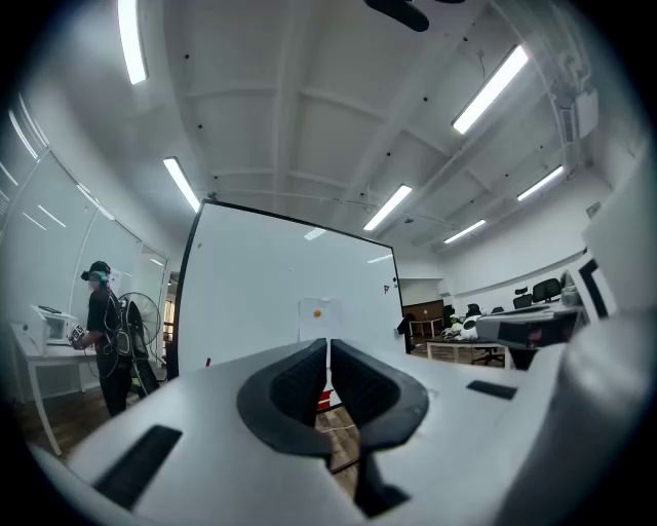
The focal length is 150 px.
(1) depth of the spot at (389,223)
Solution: ~432 cm
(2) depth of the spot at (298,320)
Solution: ~62 cm
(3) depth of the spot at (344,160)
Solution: ~271 cm
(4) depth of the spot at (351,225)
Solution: ~477 cm
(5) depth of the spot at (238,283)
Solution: ~55 cm
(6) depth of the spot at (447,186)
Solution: ~291 cm
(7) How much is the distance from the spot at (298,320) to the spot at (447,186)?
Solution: ~426 cm
